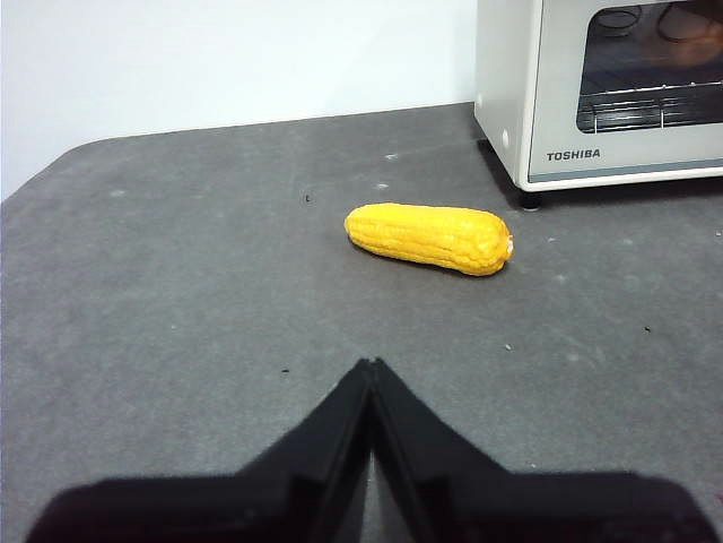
Question: I need the distance from the fingertips to the elongated bumpy yellow-orange vegetable.
Answer: 239 mm.

